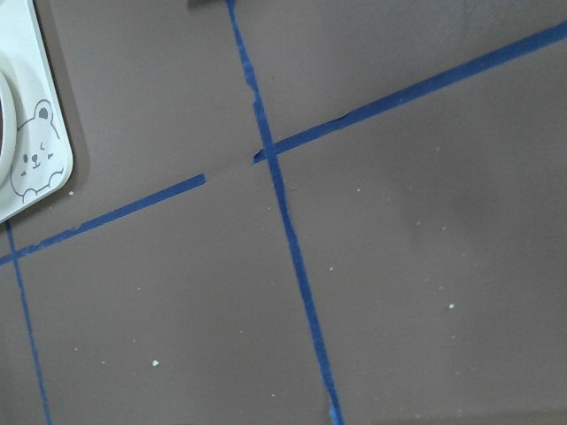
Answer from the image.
Please tell me the depth of point column 549, row 42 as seen from the camera. Report lengths in cm. 25.7 cm
For the log: distance between point column 494, row 228 and point column 549, row 42 in cm? 12.3 cm
How big is the depth gap between point column 308, row 272 and point column 494, row 228 in cm? 6.5 cm
Point column 377, row 96 is less than 70 cm from camera, true? yes
Point column 97, row 42 from point column 308, row 272, distance in cm? 33.9 cm
Depth-wise, which is further back, point column 97, row 42 or point column 228, row 303? point column 97, row 42
Using depth, how far is point column 377, row 96 from point column 228, row 303 in cm? 22.3 cm
